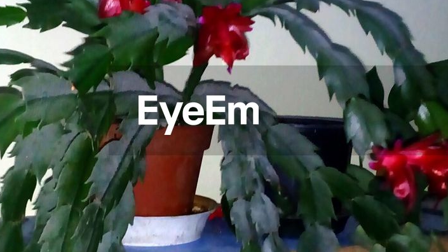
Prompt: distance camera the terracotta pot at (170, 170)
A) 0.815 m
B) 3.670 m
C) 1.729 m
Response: A

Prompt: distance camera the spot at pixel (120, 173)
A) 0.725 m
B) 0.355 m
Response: A

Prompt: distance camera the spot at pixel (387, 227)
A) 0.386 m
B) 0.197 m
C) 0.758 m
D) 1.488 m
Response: C

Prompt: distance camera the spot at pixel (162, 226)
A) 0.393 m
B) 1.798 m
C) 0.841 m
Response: C

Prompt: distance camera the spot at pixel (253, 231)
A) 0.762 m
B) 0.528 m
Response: A

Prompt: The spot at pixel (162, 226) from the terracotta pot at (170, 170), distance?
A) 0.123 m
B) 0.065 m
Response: B

